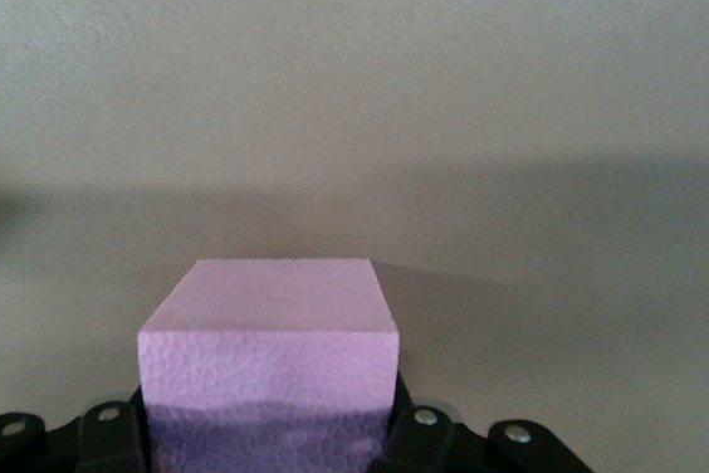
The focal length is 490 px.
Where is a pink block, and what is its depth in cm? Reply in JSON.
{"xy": [269, 357], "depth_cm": 11.6}
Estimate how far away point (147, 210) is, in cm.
16.4
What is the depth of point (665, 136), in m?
0.157
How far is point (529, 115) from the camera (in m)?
0.157
